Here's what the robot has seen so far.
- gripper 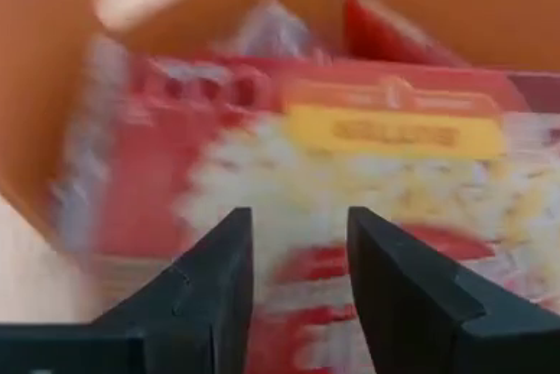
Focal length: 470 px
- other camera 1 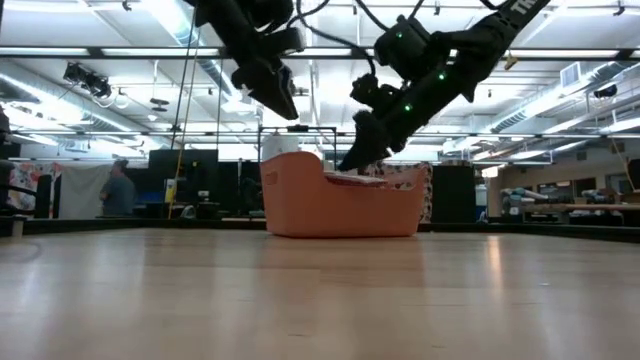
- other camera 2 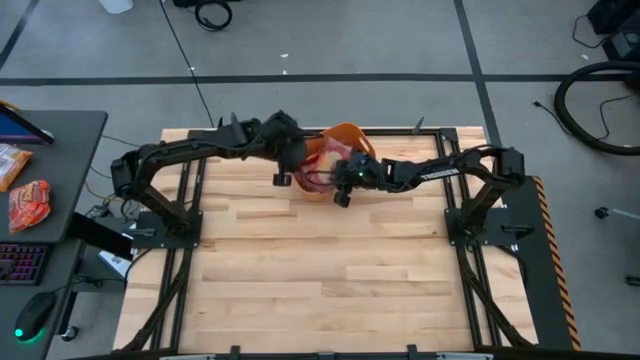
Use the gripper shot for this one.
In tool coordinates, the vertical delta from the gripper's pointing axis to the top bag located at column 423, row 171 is 0.2 cm up.
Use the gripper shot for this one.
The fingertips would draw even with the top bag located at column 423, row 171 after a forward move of 2.6 cm.
